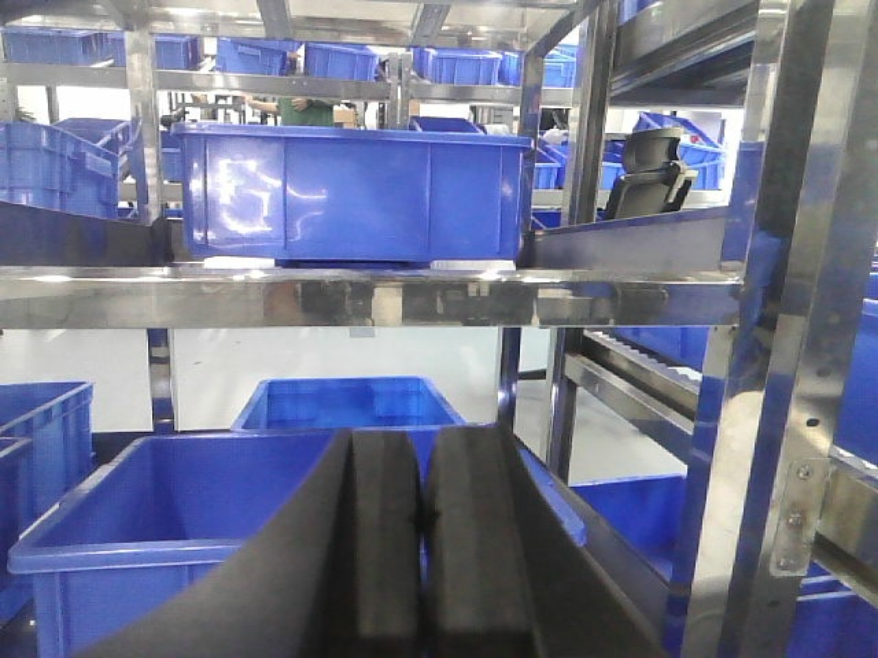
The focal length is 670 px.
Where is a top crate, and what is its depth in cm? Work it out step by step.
Pixel: (358, 192)
Edge pixels: (185, 190), (521, 201)
Apparent size = √((521 - 185)² + (201 - 190)²) = 336 px
Real size ≈ 42.7 cm
Depth = focal length · real size / apparent size = 670 · 42.7 / 336 = 85.1 cm
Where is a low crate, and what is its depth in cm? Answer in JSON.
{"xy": [152, 550], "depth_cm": 53.5}
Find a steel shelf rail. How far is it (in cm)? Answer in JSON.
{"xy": [345, 294], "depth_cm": 49.5}
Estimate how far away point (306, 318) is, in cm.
49.9
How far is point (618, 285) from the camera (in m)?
0.517
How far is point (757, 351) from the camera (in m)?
0.550
